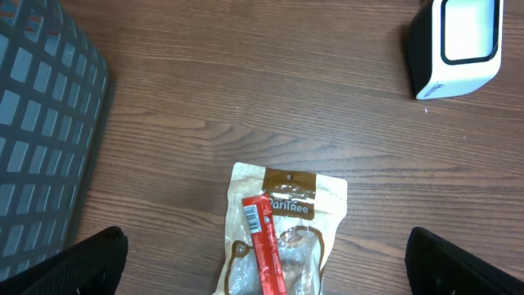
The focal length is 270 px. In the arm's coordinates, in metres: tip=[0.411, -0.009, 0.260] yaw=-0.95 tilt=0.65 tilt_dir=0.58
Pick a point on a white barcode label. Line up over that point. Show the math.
White barcode label: at (250, 209)
Going straight down, the gripper lands at: (255, 213)
Error right in the image ≈ -0.007 m
Error up in the image ≈ 0.005 m
Image right, in the arm's axes = (cos(yaw), sin(yaw)) = (cos(-0.95), sin(-0.95)) = (0.582, -0.813)
Image up, in the arm's axes = (-sin(yaw), cos(yaw)) = (0.813, 0.582)
Move = error right × image right + error up × image up = -0.007 × (0.582, -0.813) + 0.005 × (0.813, 0.582) = (0.000, 0.009) m
Goal = tip + move = (0.411, -0.009) + (0.000, 0.009) = (0.411, 0.000) m
Distance to move = √(0.000² + 0.009²) = 0.009 m
Lined up before the move (within 0.02 m)? 0.009 < 0.02, so yes
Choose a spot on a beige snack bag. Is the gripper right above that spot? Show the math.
Beige snack bag: at (308, 195)
Going straight down, the gripper lands at: (255, 213)
Error right in the image ≈ 0.068 m
Error up in the image ≈ 0.023 m
Image right, in the arm's axes = (cos(yaw), sin(yaw)) = (cos(-0.95), sin(-0.95)) = (0.582, -0.813)
Image up, in the arm's axes = (-sin(yaw), cos(yaw)) = (0.813, 0.582)
Move = error right × image right + error up × image up = 0.068 × (0.582, -0.813) + 0.023 × (0.813, 0.582) = (0.058, -0.042) m
Goal = tip + move = (0.411, -0.009) + (0.058, -0.042) = (0.469, -0.051) m
Distance to move = √(0.058² + (-0.042)²) = 0.072 m
Lined up (within 0.02 m)? 0.072 ≥ 0.02, so no
